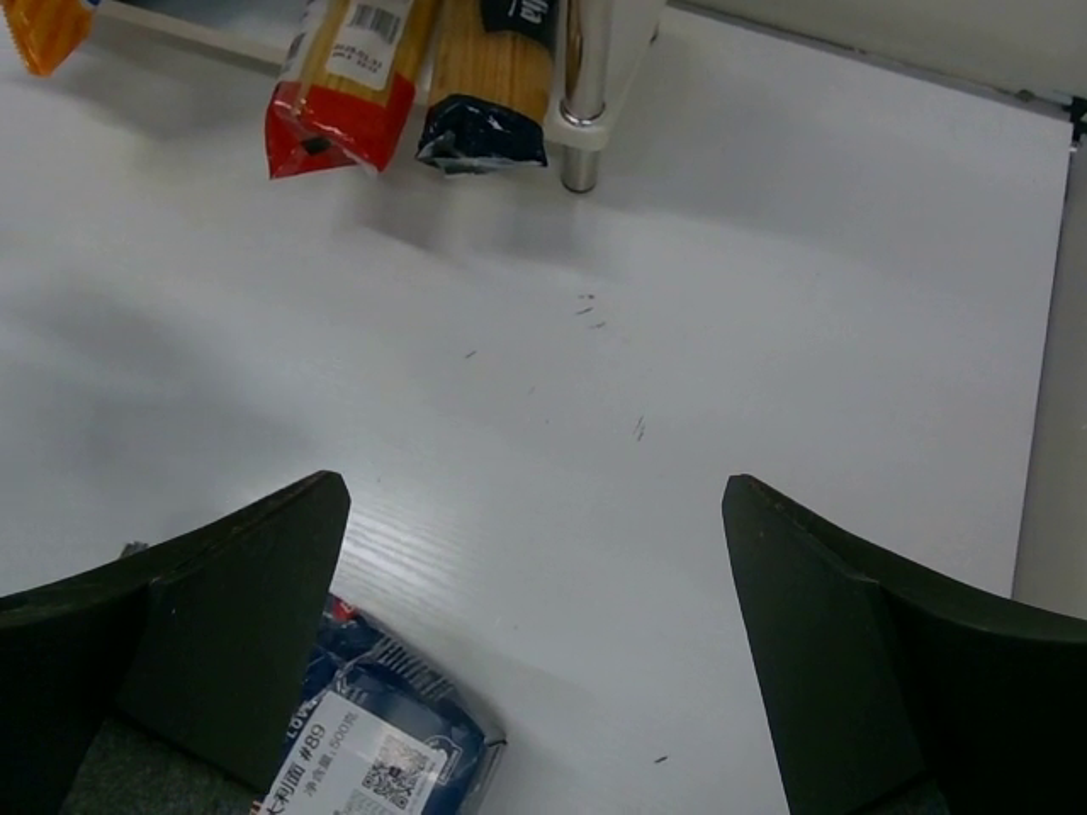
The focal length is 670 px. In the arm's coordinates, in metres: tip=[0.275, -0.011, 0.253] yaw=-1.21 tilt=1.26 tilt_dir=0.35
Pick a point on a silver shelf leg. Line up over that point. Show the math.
Silver shelf leg: pixel (580, 89)
Spot straight below the gripper: (544, 599)
Error right in the image ≈ 0.019 m
Error up in the image ≈ 0.280 m
Image right, in the arm's axes = (cos(yaw), sin(yaw)) = (cos(-1.21), sin(-1.21)) = (0.353, -0.936)
Image up, in the arm's axes = (-sin(yaw), cos(yaw)) = (0.936, 0.353)
Move = error right · image right + error up · image up = 0.019 · (0.353, -0.936) + 0.280 · (0.936, 0.353) = (0.269, 0.081) m
Target = tip + move = (0.275, -0.011) + (0.269, 0.081) = (0.544, 0.070) m
Length of the move = √(0.269² + 0.081²) = 0.281 m
Lined up already (within 0.02 m)? 0.281 ≥ 0.02, so no
